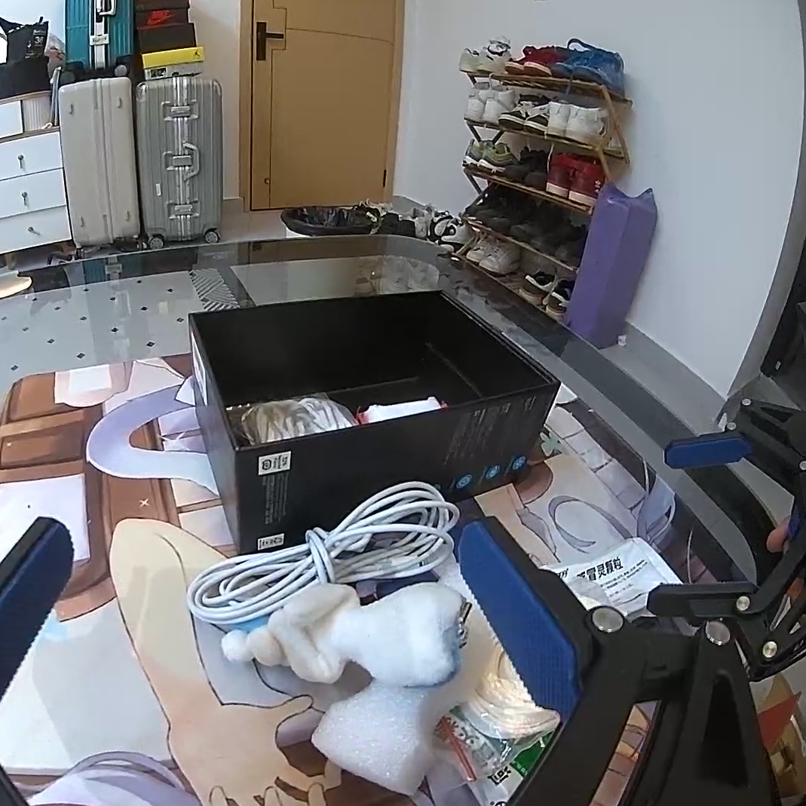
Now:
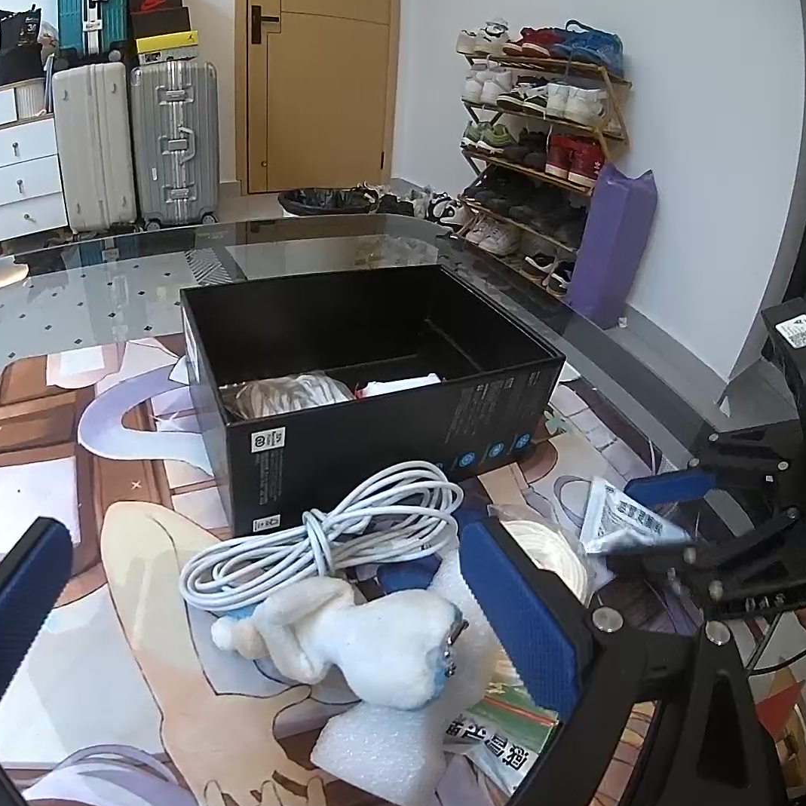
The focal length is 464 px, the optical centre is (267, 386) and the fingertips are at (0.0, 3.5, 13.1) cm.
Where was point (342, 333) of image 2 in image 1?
[345, 356]
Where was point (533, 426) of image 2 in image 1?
[529, 448]
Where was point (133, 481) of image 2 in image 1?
[141, 499]
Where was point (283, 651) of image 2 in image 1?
[301, 653]
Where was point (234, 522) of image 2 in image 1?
[239, 540]
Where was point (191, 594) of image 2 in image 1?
[198, 608]
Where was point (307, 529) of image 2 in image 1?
[310, 547]
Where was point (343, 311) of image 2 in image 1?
[345, 334]
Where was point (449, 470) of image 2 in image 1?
[447, 492]
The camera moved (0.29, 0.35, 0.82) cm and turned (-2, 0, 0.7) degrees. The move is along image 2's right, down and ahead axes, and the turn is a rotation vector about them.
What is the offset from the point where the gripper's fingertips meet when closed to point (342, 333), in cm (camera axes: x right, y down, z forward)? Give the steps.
Match in image 1: (345, 356)
Lens distortion: small
With the camera's turn undone = (345, 356) rotated by (2, 0, -0.7) degrees = (345, 339)
Parallax in y = 339 - 333 = 6 px, too small to triangulate
Depth by eye: about 29.9 cm
Right of the camera = (x - centre x) * depth / focal length = (342 - 267) * 29.9 / 464 = 4.8 cm
Down from the camera = (y - centre y) * depth / focal length = (333 - 386) * 29.9 / 464 = -3.4 cm
From the fingertips = (right, down, depth) - fingertips = (4.8, -3.4, 29.9) - (0.0, 3.5, 13.1) = (4.8, -6.9, 16.8) cm
Between the fingers? no
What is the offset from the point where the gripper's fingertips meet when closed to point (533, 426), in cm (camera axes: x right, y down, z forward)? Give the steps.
Match in image 1: (529, 448)
Lens distortion: too large to triangulate
Depth by eye: about 23.0 cm
Right of the camera: about 14.9 cm
Down from the camera: about 2.3 cm
From the fingertips = (right, down, depth) - fingertips = (14.9, 2.3, 23.0) - (0.0, 3.5, 13.1) = (14.9, -1.2, 9.9) cm
Between the fingers? no
